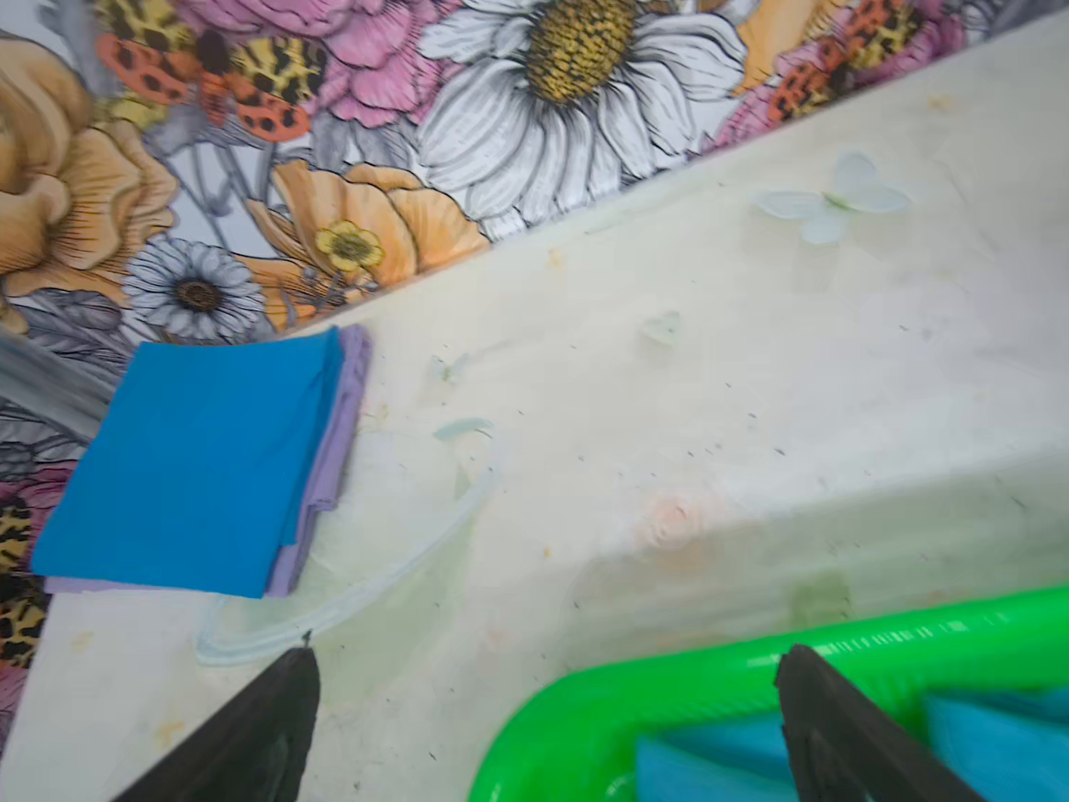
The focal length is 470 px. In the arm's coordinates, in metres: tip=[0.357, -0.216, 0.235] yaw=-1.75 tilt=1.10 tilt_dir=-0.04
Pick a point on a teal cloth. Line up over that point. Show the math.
Teal cloth: at (184, 494)
Spot straight below the gripper: (629, 726)
Offset right in the picture ≈ -0.348 m
Offset up in the picture ≈ 0.161 m
Picture right, in the arm's axes = (cos(yaw), sin(yaw)) = (cos(-1.75), sin(-1.75)) = (-0.178, -0.984)
Picture up, in the arm's axes = (-sin(yaw), cos(yaw)) = (0.984, -0.178)
Move = offset right × picture right + offset up × picture up = -0.348 × (-0.178, -0.984) + 0.161 × (0.984, -0.178) = (0.220, 0.314) m
Target = tip + move = (0.357, -0.216) + (0.220, 0.314) = (0.577, 0.098) m
Distance to move = √(0.220² + 0.314²) = 0.383 m
Already lined up (within 0.02 m)? 0.383 ≥ 0.02, so no
